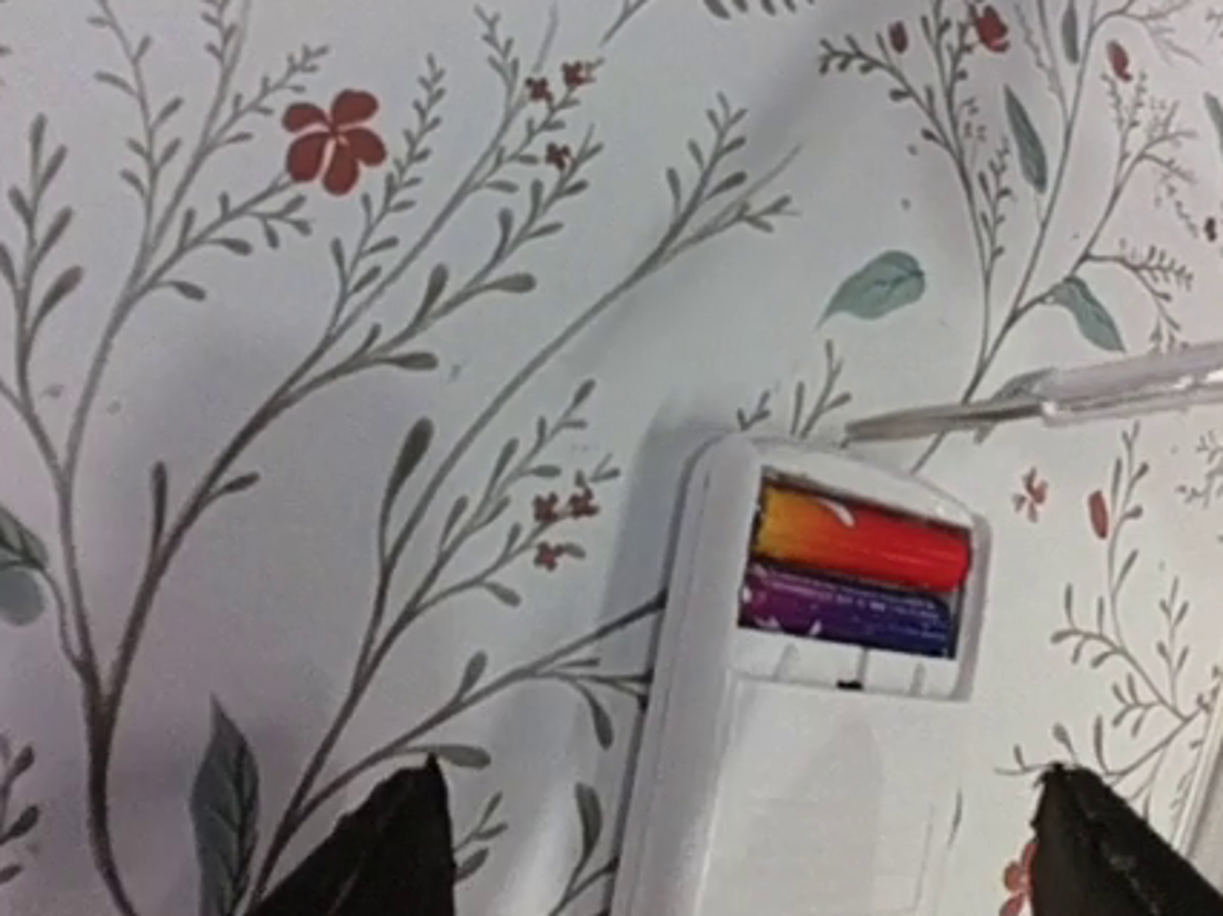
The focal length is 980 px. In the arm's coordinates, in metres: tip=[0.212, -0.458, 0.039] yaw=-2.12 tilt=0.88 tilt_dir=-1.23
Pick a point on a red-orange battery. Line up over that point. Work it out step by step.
Red-orange battery: pixel (811, 526)
Going straight down, the gripper lands at: (579, 753)
Offset right in the image: about 0.030 m
Offset up in the image: about 0.031 m
Image right, in the arm's axes = (cos(yaw), sin(yaw)) = (cos(-2.12), sin(-2.12)) = (-0.522, -0.853)
Image up, in the arm's axes = (-sin(yaw), cos(yaw)) = (0.853, -0.522)
Move = offset right * image right + offset up * image up = 0.030 * (-0.522, -0.853) + 0.031 * (0.853, -0.522) = (0.011, -0.042) m
Goal = tip + move = (0.212, -0.458) + (0.011, -0.042) = (0.223, -0.500) m
Length of the move = sqrt(0.011^2 + (-0.042)^2) = 0.043 m
Lined up to begin with (within 0.02 m)? 0.043 >= 0.02, so no
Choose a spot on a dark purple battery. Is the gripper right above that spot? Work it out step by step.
Dark purple battery: pixel (836, 610)
Going straight down, the gripper lands at: (579, 753)
Offset right in the image: about 0.034 m
Offset up in the image: about 0.020 m
Image right, in the arm's axes = (cos(yaw), sin(yaw)) = (cos(-2.12), sin(-2.12)) = (-0.522, -0.853)
Image up, in the arm's axes = (-sin(yaw), cos(yaw)) = (0.853, -0.522)
Move = offset right * image right + offset up * image up = 0.034 * (-0.522, -0.853) + 0.020 * (0.853, -0.522) = (-0.001, -0.039) m
Goal = tip + move = (0.212, -0.458) + (-0.001, -0.039) = (0.211, -0.497) m
Length of the move = sqrt((-0.001)^2 + (-0.039)^2) = 0.039 m
Lined up (within 0.02 m)? 0.039 >= 0.02, so no
